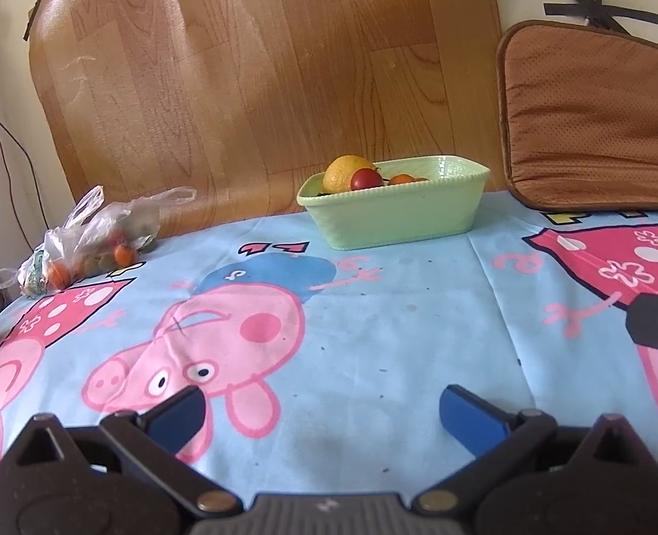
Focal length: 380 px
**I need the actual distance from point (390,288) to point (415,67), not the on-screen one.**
From point (390,288) to point (415,67) it is 32.6 cm.

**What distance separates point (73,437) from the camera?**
The range from the camera to point (73,437) is 7.2 cm.

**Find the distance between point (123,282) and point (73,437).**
The distance from point (123,282) to point (73,437) is 35.9 cm.

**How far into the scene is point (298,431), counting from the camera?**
Seen from the camera, point (298,431) lies at a depth of 15.3 cm.

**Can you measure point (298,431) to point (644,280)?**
From point (298,431) to point (644,280) it is 23.7 cm.

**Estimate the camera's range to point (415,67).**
From where the picture was taken, point (415,67) is about 41.9 cm away.

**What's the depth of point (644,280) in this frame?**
The camera's distance to point (644,280) comes out to 18.5 cm.

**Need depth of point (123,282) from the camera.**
From the lens, point (123,282) is about 38.6 cm away.

